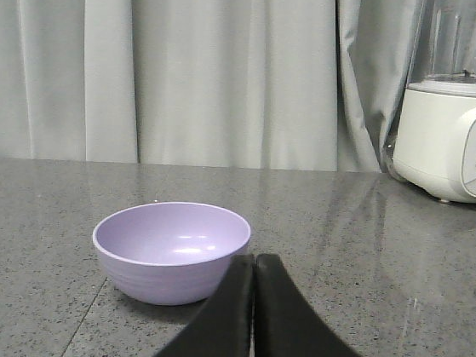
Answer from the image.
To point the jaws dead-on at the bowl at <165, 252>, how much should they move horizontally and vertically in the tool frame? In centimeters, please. left 8.5 cm / down 14.3 cm
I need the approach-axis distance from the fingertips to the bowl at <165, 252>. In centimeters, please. 25.8 cm
